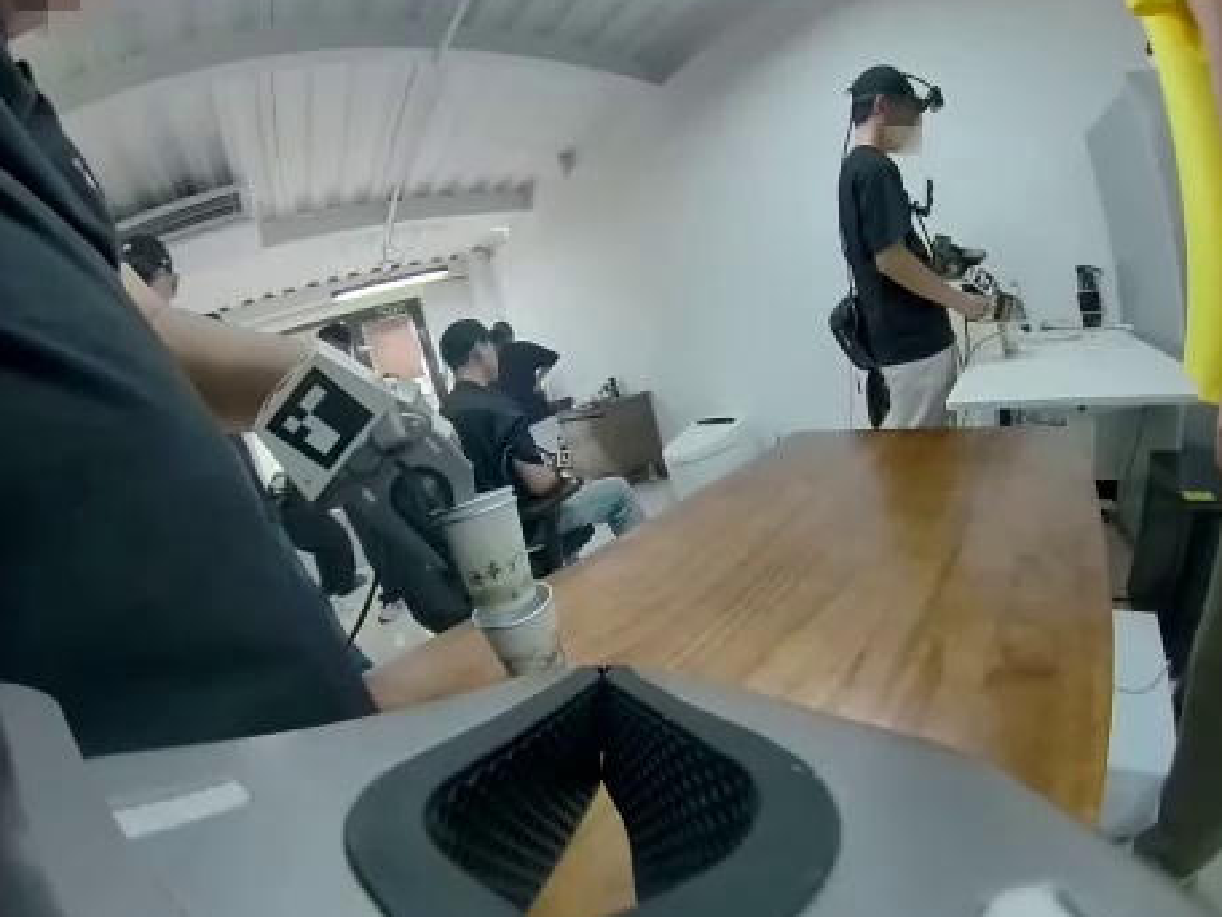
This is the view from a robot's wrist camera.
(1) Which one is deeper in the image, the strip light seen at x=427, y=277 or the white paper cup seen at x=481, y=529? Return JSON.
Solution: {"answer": "strip light"}
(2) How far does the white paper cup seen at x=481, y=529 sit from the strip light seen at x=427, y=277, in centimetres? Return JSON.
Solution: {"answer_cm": 420.4}
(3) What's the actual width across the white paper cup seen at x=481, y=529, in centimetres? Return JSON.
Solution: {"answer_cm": 6.4}
